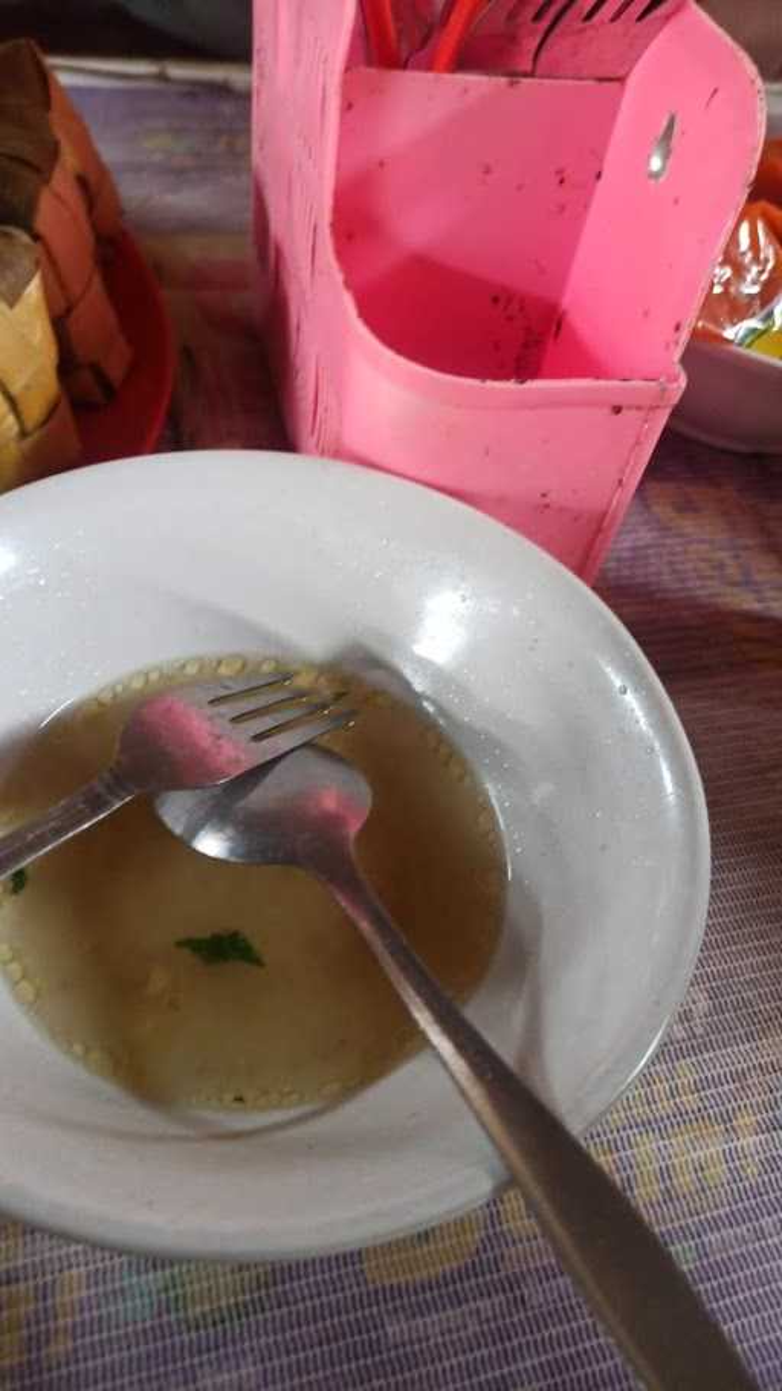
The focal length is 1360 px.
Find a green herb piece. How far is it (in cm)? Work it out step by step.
Pixel: (222, 948)
Edge pixels: (176, 943), (260, 957)
Apparent size = sqrt((260 - 176)^2 + (957 - 943)^2) = 85 px
Physical size: about 2.2 cm
Depth = focal length * physical size / apparent size = 1360 * 2.2 / 85 = 35.2 cm
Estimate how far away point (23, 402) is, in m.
0.389
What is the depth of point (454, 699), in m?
0.387
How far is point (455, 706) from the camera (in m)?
0.387
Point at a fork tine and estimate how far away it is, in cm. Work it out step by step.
Pixel: (283, 702)
Edge pixels: (228, 716), (345, 693)
Apparent size = sqrt((345 - 228)^2 + (716 - 693)^2) = 119 px
Physical size: about 3.4 cm
Depth = focal length * physical size / apparent size = 1360 * 3.4 / 119 = 38.9 cm
